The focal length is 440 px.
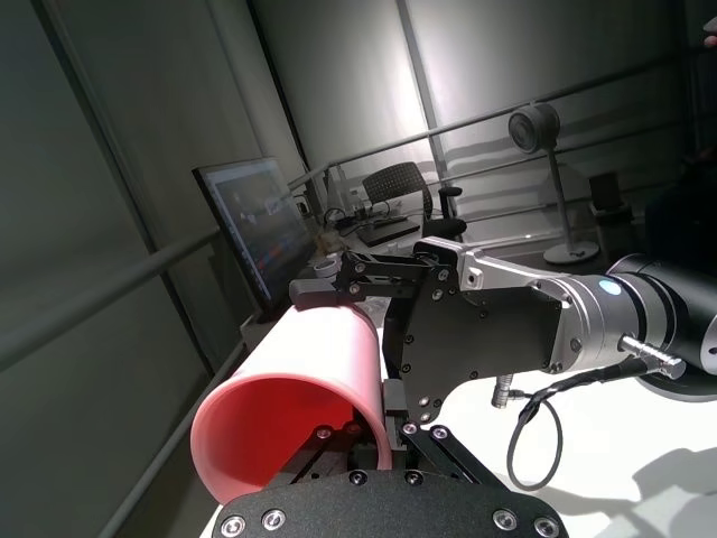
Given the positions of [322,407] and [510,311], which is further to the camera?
[510,311]

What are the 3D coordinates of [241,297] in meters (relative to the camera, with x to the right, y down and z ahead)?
(-0.370, 0.095, 1.434)

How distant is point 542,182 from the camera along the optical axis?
3333 mm

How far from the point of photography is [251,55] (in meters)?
2.900

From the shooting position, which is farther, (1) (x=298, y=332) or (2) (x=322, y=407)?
(2) (x=322, y=407)

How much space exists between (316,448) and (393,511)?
4.5cm

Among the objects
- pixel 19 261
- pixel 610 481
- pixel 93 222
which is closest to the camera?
pixel 610 481

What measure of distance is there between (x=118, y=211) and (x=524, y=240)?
120.16 inches

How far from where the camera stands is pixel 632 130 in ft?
10.209

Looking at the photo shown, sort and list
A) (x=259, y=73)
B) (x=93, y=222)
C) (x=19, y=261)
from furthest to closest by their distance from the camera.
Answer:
(x=259, y=73), (x=93, y=222), (x=19, y=261)

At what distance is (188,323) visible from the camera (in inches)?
55.89

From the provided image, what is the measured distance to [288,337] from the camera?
0.170 metres

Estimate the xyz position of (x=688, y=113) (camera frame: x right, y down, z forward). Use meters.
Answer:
(2.287, -1.059, 2.980)

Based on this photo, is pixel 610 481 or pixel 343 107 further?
pixel 343 107

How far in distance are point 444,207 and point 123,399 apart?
257.3 centimetres

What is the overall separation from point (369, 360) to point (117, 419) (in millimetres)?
1097

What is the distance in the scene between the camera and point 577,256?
2946mm

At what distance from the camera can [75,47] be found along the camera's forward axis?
122.4 cm

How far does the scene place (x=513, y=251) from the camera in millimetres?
3526

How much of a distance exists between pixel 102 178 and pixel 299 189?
1.760 m

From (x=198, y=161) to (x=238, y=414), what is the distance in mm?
1790

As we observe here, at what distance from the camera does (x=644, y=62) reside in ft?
9.635

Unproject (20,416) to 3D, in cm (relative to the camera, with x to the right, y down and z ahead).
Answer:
(-63.5, 28.1, 82.6)
